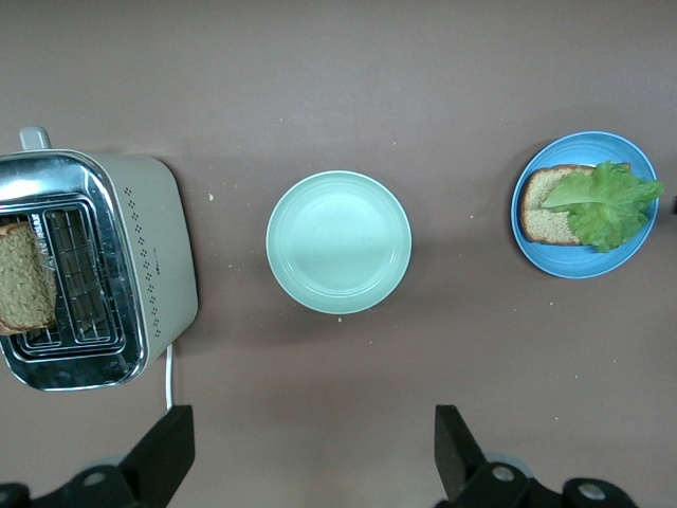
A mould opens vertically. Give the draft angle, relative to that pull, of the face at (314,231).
88 degrees
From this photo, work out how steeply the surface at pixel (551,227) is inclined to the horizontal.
3 degrees
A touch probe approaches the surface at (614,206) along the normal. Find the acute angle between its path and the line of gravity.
5 degrees
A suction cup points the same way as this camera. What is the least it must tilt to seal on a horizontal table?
11 degrees
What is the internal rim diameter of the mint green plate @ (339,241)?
19 cm
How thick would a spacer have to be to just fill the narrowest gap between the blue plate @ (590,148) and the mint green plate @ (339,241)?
14 cm
